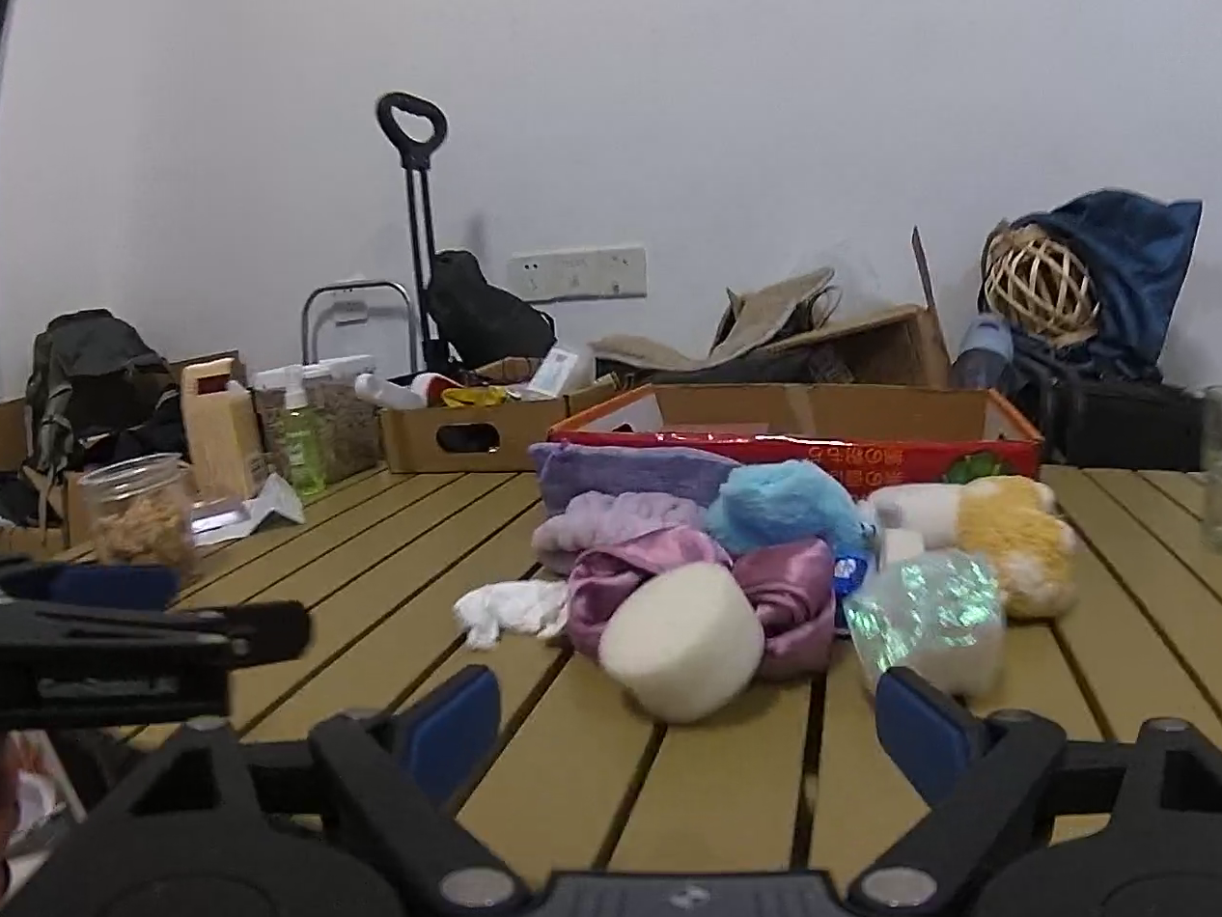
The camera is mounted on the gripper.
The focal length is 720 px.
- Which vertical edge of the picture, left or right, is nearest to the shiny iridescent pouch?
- Right.
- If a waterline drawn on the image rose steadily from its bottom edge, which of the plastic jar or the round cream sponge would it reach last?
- The plastic jar.
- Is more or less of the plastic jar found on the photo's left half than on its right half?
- More.
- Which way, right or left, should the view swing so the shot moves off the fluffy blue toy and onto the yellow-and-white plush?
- Right.
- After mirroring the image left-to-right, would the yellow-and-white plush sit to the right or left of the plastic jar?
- Left.
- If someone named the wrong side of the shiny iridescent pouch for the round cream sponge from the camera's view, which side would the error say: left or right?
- Right.
